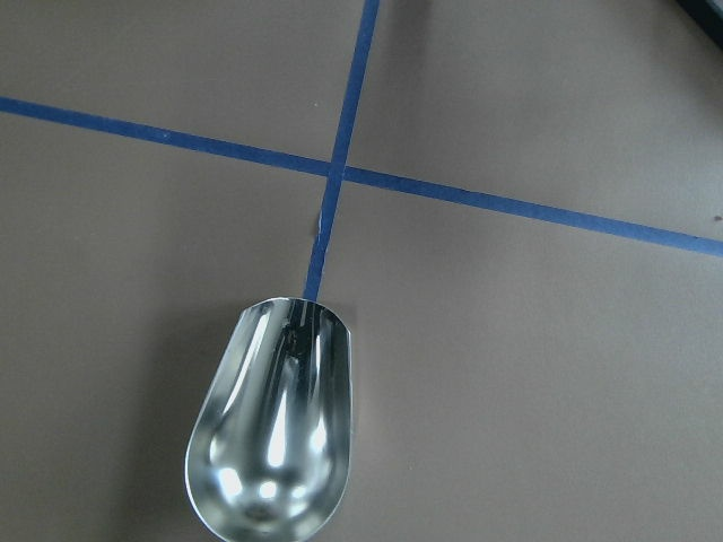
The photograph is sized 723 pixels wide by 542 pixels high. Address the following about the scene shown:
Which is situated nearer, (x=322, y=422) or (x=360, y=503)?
(x=322, y=422)

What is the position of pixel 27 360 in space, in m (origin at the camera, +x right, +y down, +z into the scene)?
(-0.225, 0.061, 0.350)

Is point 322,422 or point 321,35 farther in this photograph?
point 321,35

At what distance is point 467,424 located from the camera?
0.349m

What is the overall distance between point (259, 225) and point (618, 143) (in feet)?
0.816

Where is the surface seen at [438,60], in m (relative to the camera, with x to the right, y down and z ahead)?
(0.051, -0.142, 0.354)

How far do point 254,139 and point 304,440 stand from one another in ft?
0.656

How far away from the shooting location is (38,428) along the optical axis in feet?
1.143

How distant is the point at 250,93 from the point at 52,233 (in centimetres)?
16.3

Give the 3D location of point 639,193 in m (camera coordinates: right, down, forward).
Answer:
(0.187, -0.051, 0.352)

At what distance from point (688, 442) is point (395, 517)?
0.202 m

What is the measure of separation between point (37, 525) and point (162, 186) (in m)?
0.242

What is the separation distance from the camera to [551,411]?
1.145 feet

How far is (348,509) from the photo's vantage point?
0.348 m

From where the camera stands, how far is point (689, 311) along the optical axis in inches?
13.80

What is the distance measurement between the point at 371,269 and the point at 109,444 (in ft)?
0.691

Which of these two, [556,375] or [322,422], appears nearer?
[322,422]

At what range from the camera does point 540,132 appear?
35.3cm

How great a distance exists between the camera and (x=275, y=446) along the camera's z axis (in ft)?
1.058

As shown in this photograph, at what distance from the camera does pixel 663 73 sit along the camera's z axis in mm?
354

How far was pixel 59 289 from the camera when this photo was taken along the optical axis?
351 millimetres
